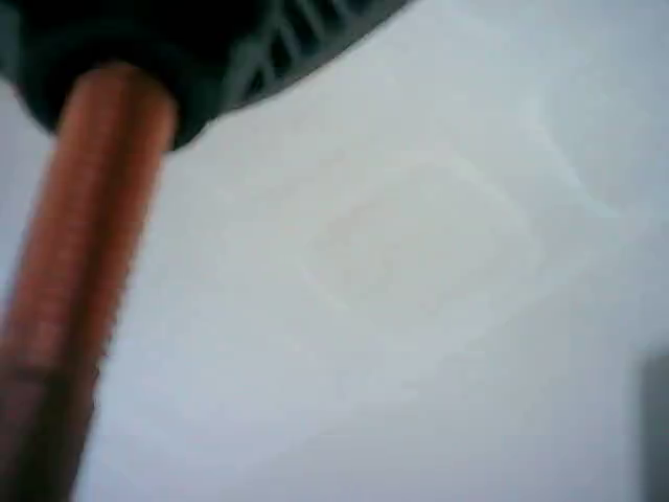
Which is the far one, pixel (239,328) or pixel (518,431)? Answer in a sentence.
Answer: Pixel (239,328) is the more distant one.
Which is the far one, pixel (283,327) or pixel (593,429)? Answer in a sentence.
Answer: Pixel (283,327) is the more distant one.
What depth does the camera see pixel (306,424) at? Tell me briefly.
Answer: Close to 21.2cm.
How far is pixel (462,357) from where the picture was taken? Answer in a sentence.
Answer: It's about 22.9cm away.
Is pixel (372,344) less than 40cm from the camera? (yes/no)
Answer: yes
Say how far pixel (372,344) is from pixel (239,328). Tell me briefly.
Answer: About 7.0cm.
